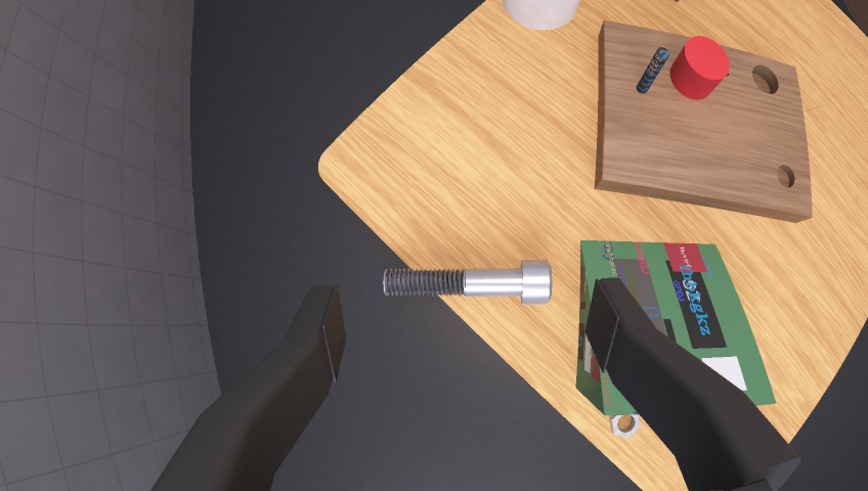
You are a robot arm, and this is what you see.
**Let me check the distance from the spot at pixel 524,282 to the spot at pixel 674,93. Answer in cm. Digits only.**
15.2

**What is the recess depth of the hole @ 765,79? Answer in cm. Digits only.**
1.2

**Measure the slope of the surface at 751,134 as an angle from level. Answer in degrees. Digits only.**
0

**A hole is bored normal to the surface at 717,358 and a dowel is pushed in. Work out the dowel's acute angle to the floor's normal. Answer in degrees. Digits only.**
40

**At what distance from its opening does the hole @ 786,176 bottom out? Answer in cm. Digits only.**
0.7

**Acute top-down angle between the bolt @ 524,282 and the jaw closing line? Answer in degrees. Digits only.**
2

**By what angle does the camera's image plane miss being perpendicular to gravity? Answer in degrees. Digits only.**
11

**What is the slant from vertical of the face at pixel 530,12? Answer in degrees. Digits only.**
4

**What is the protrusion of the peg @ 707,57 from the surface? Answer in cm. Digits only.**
2.7

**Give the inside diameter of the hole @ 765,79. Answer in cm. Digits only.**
2.2

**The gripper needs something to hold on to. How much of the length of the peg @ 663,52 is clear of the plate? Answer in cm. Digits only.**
4.2

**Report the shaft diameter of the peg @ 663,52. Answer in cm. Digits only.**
0.7

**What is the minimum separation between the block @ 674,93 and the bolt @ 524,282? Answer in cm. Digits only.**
5.4

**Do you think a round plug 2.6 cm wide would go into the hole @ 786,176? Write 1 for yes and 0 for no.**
0

